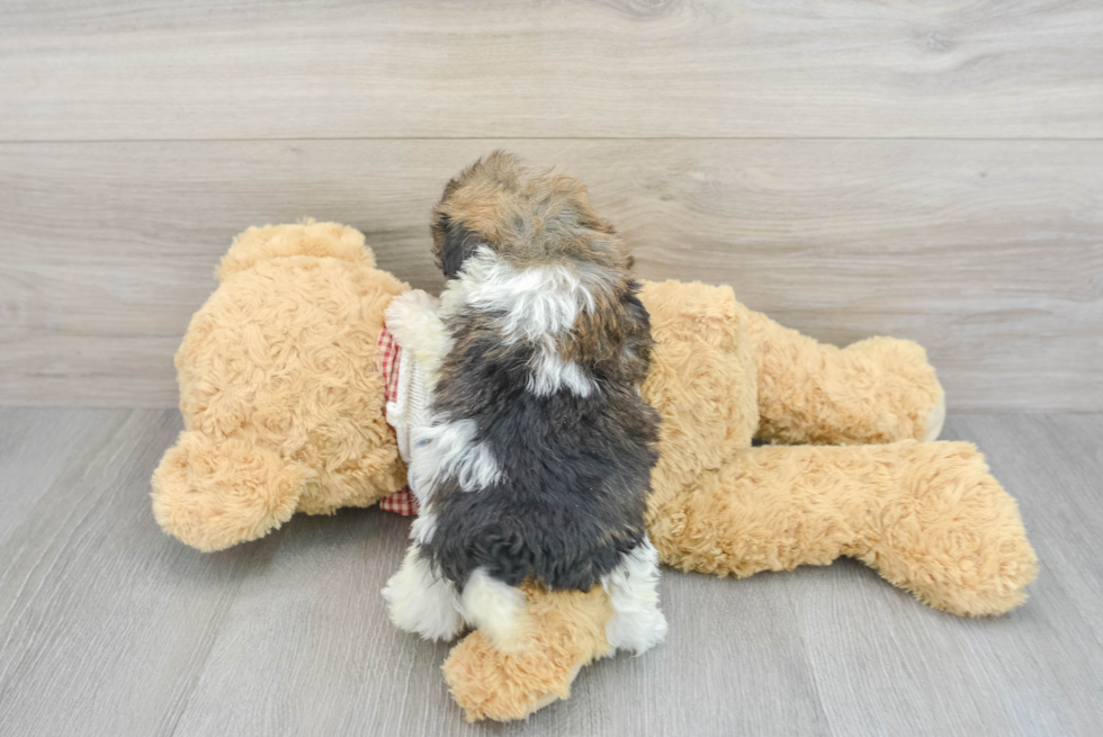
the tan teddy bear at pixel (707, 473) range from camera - 0.617 m
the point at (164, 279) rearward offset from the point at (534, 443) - 0.198 m
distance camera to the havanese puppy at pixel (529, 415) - 0.524 m
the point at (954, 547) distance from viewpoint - 0.582 m
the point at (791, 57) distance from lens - 0.639 m
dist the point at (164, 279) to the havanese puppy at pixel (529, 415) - 0.331 m
